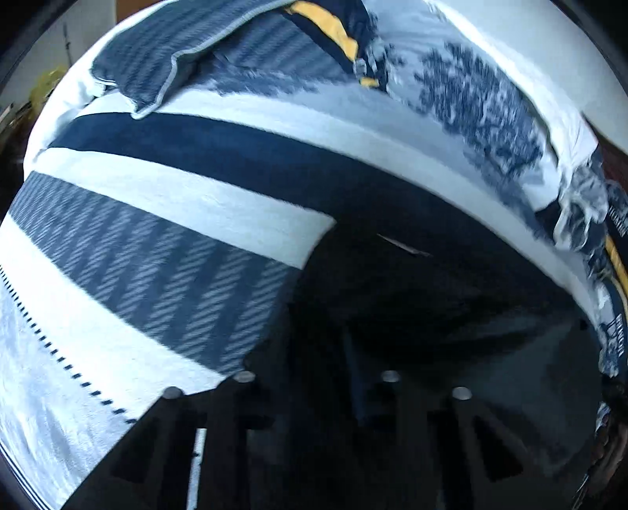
In the real scene, the point at (441, 242) and the point at (468, 103) are separated by 0.338 m, point to point.
A string stretched from the point at (162, 341) to the point at (382, 224) would measure 0.215 m.
The real-world distance between the point at (411, 206) and the point at (281, 280) is approximately 0.171 m.
The distance between the lens and the point at (281, 280) is 0.181 m.
The camera is separated from the point at (441, 242) by 0.237 m.
